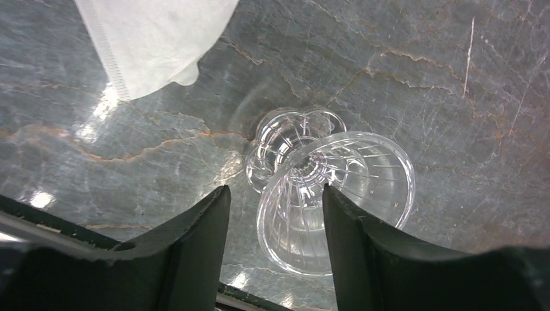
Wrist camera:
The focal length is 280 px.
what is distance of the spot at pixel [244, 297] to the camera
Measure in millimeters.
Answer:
That's 297 mm.
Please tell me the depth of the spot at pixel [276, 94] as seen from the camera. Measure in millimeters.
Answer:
I'd say 217 mm.
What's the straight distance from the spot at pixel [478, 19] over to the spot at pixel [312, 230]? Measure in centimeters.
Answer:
Approximately 22.7 cm.
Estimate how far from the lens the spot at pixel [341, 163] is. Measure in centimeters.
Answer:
23.6 cm or so.
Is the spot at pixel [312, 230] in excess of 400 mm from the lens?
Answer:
No
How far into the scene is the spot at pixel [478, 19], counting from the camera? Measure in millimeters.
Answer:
The depth is 235 mm.
